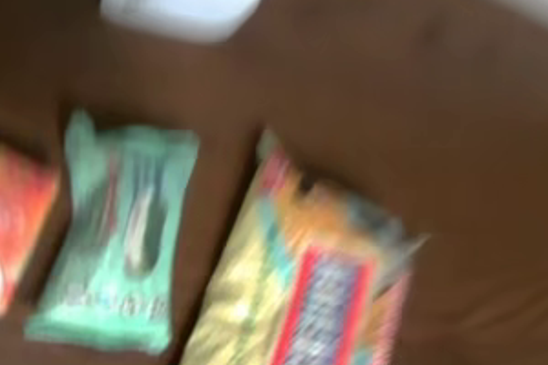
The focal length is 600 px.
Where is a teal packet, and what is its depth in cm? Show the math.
Position in the image: (105, 309)
Endpoints: (95, 346), (136, 129)
Size in pixels = √((136 − 95)² + (346 − 129)²) = 221 px
True size ≈ 11.7 cm
Depth = focal length × true size ÷ size in pixels = 600 × 11.7 ÷ 221 = 31.8 cm
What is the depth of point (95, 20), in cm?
34.3
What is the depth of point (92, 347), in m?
0.325
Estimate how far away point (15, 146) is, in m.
0.310
